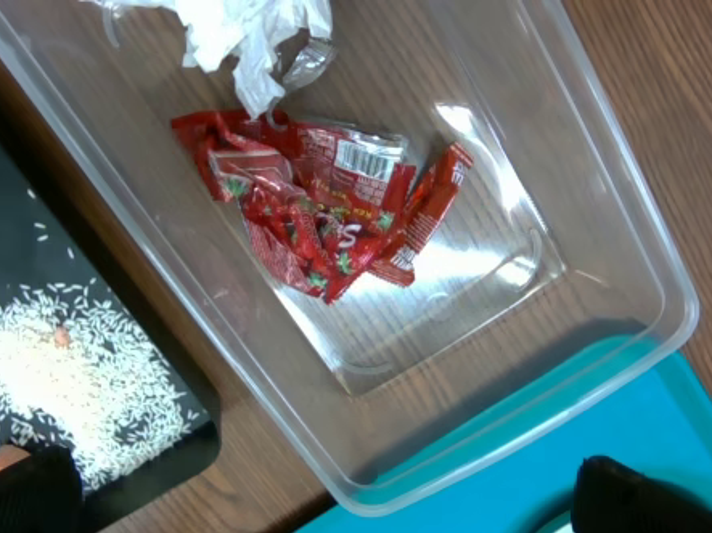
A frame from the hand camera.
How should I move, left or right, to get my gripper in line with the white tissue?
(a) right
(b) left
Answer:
b
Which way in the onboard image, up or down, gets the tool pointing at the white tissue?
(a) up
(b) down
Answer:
a
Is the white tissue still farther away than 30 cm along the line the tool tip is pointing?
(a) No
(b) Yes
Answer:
a
